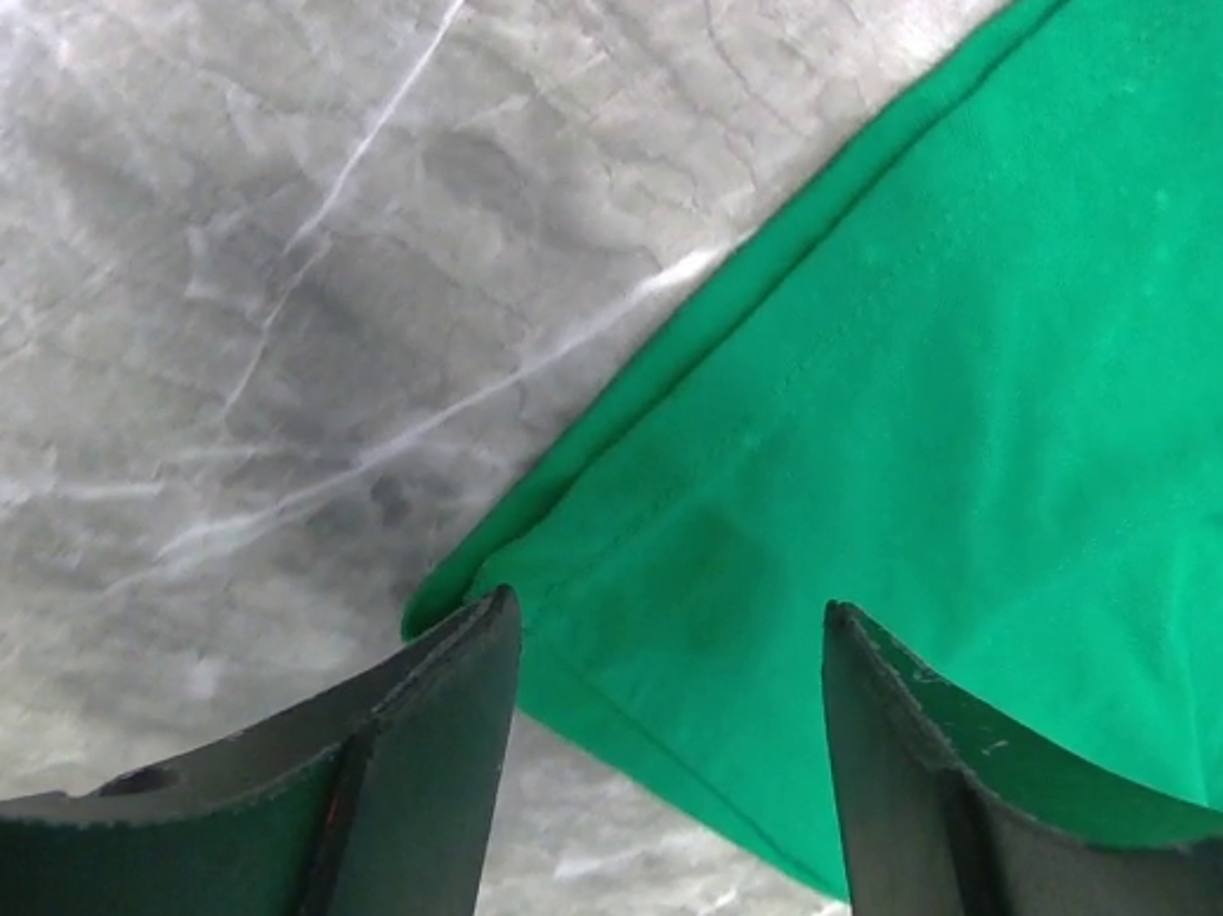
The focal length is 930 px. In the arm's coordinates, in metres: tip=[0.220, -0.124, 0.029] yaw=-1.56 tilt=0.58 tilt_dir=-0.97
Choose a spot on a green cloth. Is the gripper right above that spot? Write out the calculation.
Green cloth: at (1077, 383)
Going straight down, the gripper lands at: (619, 552)
Offset right in the image ≈ 0.102 m
Offset up in the image ≈ 0.013 m
Image right, in the arm's axes = (cos(yaw), sin(yaw)) = (cos(-1.56), sin(-1.56)) = (0.011, -1.000)
Image up, in the arm's axes = (-sin(yaw), cos(yaw)) = (1.000, 0.011)
Move = offset right * image right + offset up * image up = 0.102 * (0.011, -1.000) + 0.013 * (1.000, 0.011) = (0.014, -0.102) m
New position = tip + move = (0.220, -0.124) + (0.014, -0.102) = (0.234, -0.226) m
Distance to move = sqrt(0.014^2 + (-0.102)^2) = 0.103 m
Lined up (within 0.02 m)? 0.103 >= 0.02, so no
